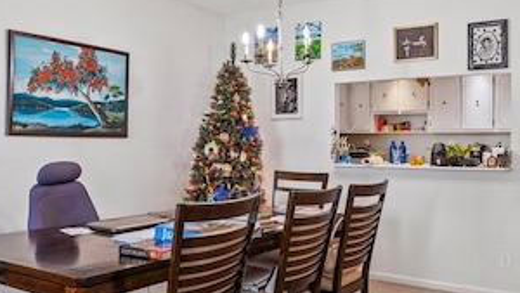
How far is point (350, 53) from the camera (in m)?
4.86
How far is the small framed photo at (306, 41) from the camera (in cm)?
502.7
